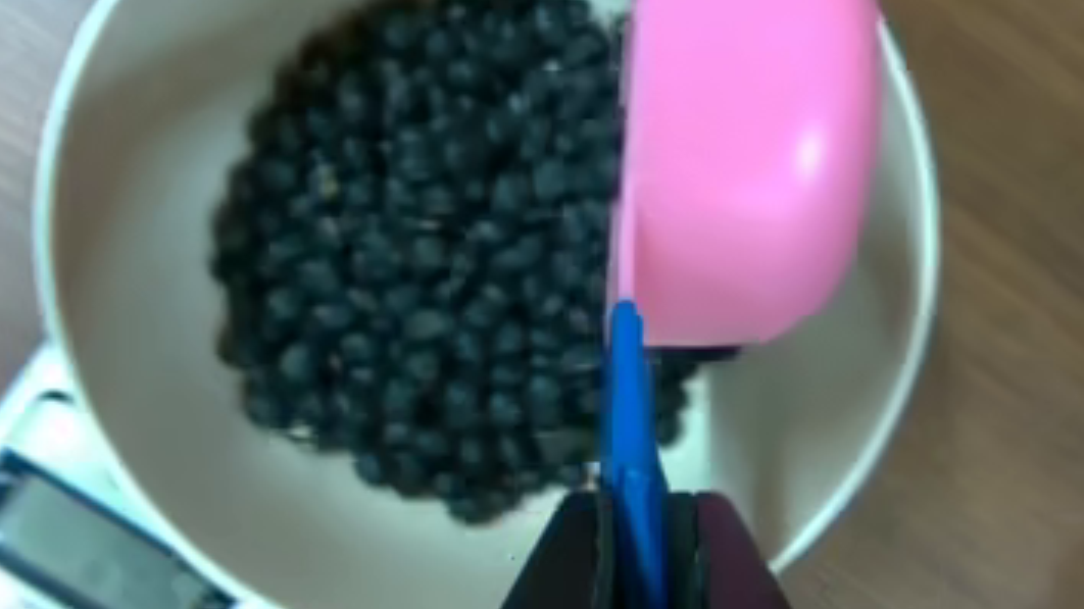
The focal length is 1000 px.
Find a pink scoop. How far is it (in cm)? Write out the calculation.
Position in the image: (748, 105)
Edges: (628, 103), (879, 115)
Size in the image = sqrt((879 - 628)^2 + (115 - 103)^2) = 251 px
Actual size: about 3.3 cm
Depth = focal length * actual size / size in the image = 1000 * 3.3 / 251 = 13.1 cm
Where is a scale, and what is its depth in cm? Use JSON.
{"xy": [47, 546], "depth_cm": 23.5}
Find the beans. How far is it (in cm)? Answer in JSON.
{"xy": [417, 212], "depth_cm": 22.4}
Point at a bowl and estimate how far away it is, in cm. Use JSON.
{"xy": [111, 117], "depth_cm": 18.6}
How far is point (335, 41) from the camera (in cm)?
23.5
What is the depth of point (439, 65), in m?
0.233
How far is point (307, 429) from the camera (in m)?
0.218
